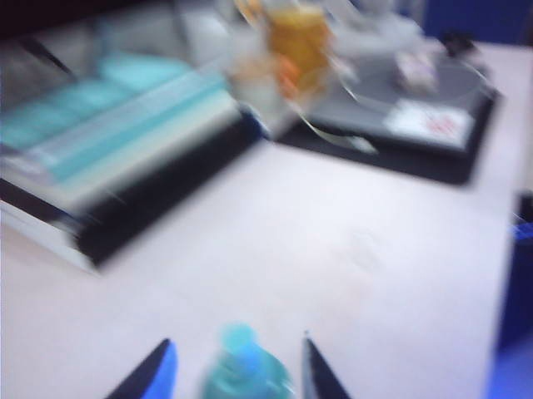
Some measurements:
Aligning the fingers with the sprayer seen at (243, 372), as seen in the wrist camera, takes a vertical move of 0.061 m down.
